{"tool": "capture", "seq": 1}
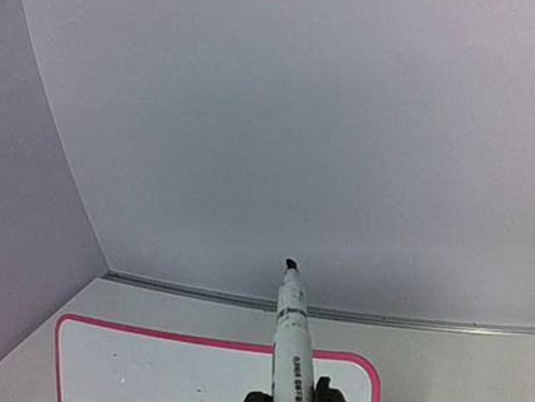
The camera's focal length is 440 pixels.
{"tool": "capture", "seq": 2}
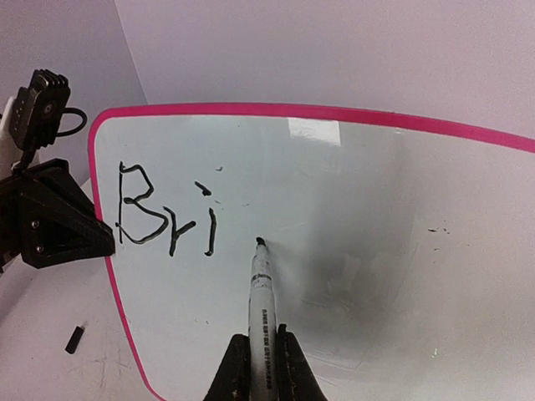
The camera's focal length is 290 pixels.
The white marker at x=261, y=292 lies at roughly 10.3 cm from the camera.
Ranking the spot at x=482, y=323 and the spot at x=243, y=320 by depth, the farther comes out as the spot at x=243, y=320.
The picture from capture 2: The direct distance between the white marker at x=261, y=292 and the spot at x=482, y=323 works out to 11.9 cm.
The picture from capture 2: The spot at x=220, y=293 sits 15.7 cm from the camera.
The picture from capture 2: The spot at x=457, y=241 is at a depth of 10.5 cm.
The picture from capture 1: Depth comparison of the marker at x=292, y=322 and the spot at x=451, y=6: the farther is the spot at x=451, y=6.
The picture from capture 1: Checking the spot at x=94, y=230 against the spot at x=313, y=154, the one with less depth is the spot at x=313, y=154.
